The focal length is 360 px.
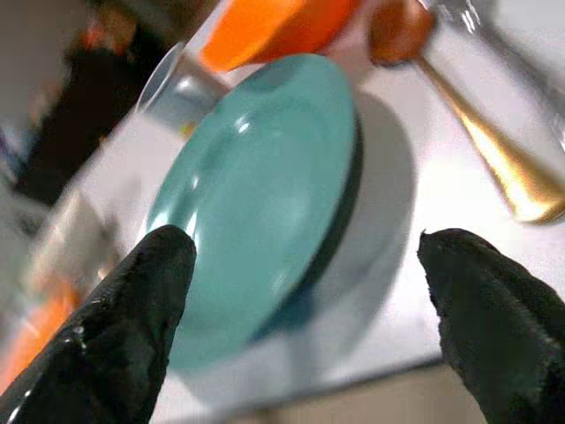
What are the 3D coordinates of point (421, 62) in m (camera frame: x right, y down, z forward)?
(0.081, -0.086, 0.208)

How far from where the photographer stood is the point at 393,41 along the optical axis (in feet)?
0.738

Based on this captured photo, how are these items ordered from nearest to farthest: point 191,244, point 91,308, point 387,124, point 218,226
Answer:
1. point 91,308
2. point 191,244
3. point 387,124
4. point 218,226

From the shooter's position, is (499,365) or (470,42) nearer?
(499,365)

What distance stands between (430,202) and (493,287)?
0.342 feet

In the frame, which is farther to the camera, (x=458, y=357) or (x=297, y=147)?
(x=297, y=147)

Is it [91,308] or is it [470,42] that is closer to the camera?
[91,308]

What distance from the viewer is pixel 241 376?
214 mm

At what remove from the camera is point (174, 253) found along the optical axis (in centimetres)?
8.8

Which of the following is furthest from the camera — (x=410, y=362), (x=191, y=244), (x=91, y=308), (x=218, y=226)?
(x=218, y=226)

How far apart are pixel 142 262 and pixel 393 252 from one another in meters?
0.127

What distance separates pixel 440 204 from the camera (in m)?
0.165

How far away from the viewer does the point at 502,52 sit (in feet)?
0.564

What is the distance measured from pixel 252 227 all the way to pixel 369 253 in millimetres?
99

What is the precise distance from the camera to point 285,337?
0.199 metres

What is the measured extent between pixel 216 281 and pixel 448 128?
176 millimetres

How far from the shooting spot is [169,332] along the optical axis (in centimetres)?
8.3

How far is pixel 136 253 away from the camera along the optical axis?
0.081m

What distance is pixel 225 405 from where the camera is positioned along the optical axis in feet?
0.708

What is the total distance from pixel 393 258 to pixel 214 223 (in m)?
0.167

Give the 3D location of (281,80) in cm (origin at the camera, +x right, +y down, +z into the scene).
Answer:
(-0.1, -9.7, 27.1)

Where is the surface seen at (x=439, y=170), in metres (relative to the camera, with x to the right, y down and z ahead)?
(0.076, -0.019, 0.172)

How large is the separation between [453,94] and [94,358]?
19.0 cm
